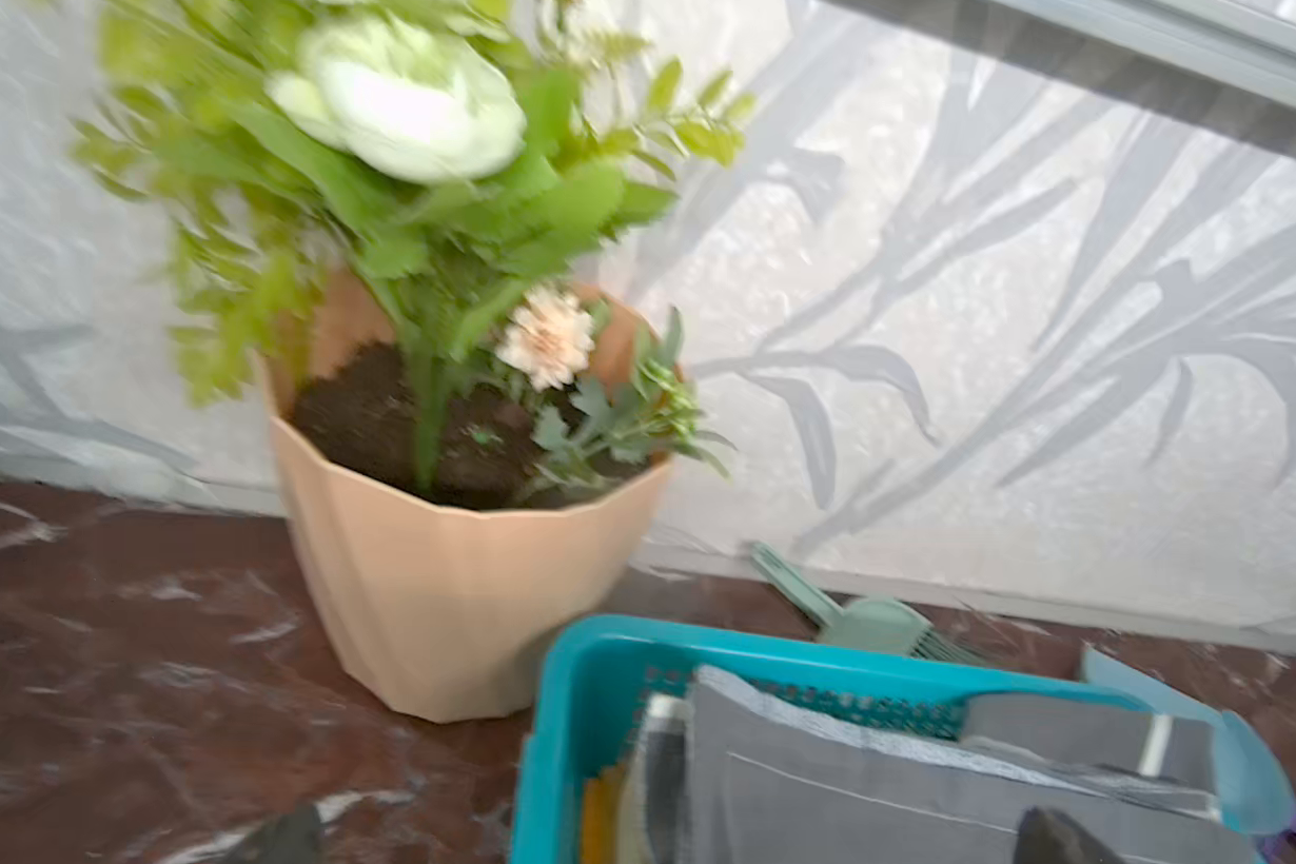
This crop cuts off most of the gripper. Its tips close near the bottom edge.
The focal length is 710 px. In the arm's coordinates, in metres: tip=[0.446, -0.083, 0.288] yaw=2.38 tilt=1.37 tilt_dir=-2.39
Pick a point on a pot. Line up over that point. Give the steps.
Pot: pixel (445, 592)
Going straight down, the gripper lands: below the image
Gap right in the image ≈ -0.050 m
Gap up in the image ≈ 0.148 m
Image right, in the arm's axes = (cos(yaw), sin(yaw)) = (cos(2.38), sin(2.38)) = (-0.724, 0.690)
Image up, in the arm's axes = (-sin(yaw), cos(yaw)) = (-0.690, -0.724)
Move = gap right × image right + gap up × image up = -0.050 × (-0.724, 0.690) + 0.148 × (-0.690, -0.724) = (-0.066, -0.142) m
New position = tip + move = (0.446, -0.083) + (-0.066, -0.142) = (0.380, -0.225) m
Distance to move = √((-0.066)² + (-0.142)²) = 0.157 m
Lined up before moving (within 0.02 m)? 0.157 ≥ 0.02, so no
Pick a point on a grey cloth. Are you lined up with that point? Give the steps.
Grey cloth: pixel (1161, 746)
Going straight down, the gripper lands: below the image
Gap right in the image ≈ 0.315 m
Gap up in the image ≈ 0.148 m
Image right, in the arm's axes = (cos(yaw), sin(yaw)) = (cos(2.38), sin(2.38)) = (-0.724, 0.690)
Image up, in the arm's axes = (-sin(yaw), cos(yaw)) = (-0.690, -0.724)
Move = gap right × image right + gap up × image up = 0.315 × (-0.724, 0.690) + 0.148 × (-0.690, -0.724) = (-0.330, 0.110) m
New position = tip + move = (0.446, -0.083) + (-0.330, 0.110) = (0.116, 0.027) m
Distance to move = √((-0.330)² + 0.110²) = 0.348 m
Lined up (within 0.02 m)? 0.348 ≥ 0.02, so no
